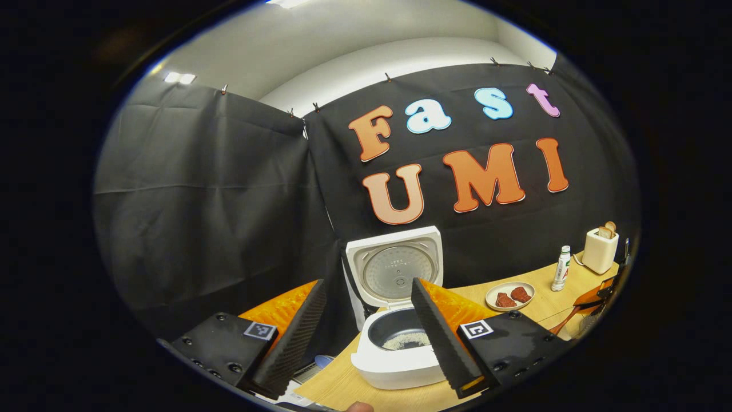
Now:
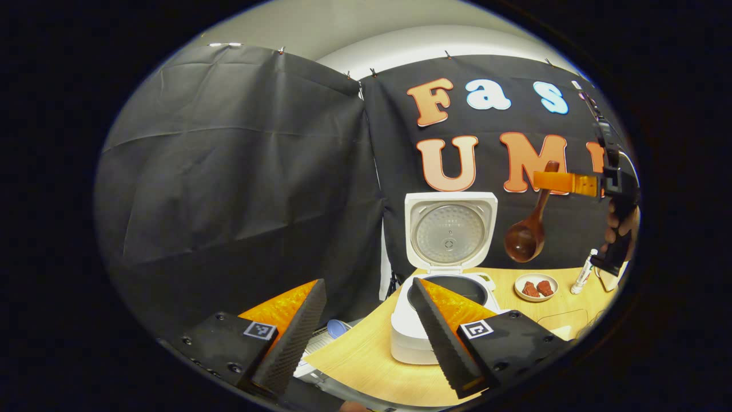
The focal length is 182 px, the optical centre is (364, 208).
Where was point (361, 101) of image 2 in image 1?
[305, 140]
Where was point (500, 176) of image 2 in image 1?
[448, 199]
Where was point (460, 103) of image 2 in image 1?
[400, 130]
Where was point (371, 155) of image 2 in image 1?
[319, 196]
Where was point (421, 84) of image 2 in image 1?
[362, 115]
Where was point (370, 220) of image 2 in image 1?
[329, 261]
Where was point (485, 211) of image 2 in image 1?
[430, 246]
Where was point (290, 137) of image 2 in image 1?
[234, 189]
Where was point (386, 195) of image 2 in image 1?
[341, 236]
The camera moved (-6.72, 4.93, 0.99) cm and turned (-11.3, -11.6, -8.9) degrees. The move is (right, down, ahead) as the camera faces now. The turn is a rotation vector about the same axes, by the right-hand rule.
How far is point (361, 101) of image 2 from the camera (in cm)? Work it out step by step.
In image 1: (305, 140)
Lens distortion: too large to triangulate
Estimated depth ≈ 110.0 cm
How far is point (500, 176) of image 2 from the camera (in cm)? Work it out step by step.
In image 1: (448, 199)
Lens distortion: too large to triangulate
Estimated depth ≈ 67.4 cm
